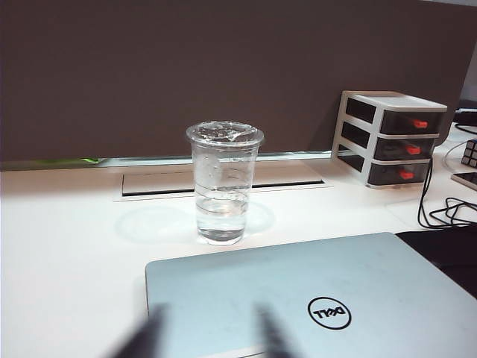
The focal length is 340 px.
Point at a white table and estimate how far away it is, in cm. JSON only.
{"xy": [68, 247], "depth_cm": 41.7}
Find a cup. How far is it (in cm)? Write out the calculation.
Location: (224, 183)
Edge pixels: (225, 121), (225, 245)
Size in pixels = 245 − 121 = 124 px
True size ≈ 15.9 cm
Depth = focal length × true size ÷ size in pixels = 340 × 15.9 ÷ 124 = 43.6 cm
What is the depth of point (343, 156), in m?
0.74
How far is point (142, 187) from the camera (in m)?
0.59
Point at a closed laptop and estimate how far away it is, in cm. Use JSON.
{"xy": [320, 299], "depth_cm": 33.4}
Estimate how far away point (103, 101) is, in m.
0.60
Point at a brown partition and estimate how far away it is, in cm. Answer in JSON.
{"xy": [187, 67], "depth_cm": 61.6}
